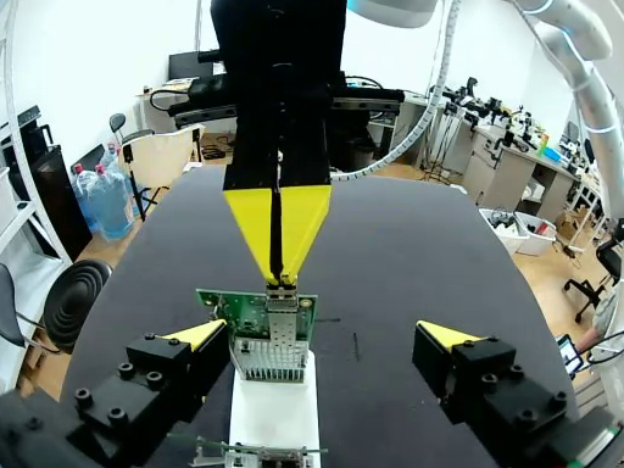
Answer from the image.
The upright green board at x=271, y=321 is how far from the camera?
(A) 835 millimeters (B) 457 millimeters (C) 250 millimeters (D) 137 millimeters
D
Does the gap between the lens and the optical module at x=282, y=291 exceed 50 millimeters?
(A) No (B) Yes
B
Camera-to-spot at x=183, y=176 range?
(A) 77 millimeters (B) 273 millimeters (C) 145 millimeters (D) 516 millimeters
D
Is it more than 560 millimeters from the camera to the spot at x=405, y=384?
(A) No (B) Yes
A
